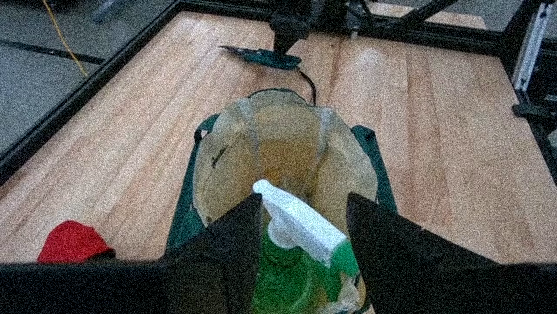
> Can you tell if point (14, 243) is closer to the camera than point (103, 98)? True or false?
true
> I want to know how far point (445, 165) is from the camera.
40.7 centimetres
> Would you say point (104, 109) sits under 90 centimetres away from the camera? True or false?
true
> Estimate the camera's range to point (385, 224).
7.6 centimetres
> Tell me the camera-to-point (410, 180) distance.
38.8 centimetres
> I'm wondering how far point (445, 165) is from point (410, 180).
6.6 centimetres
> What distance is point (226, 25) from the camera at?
63.7 centimetres
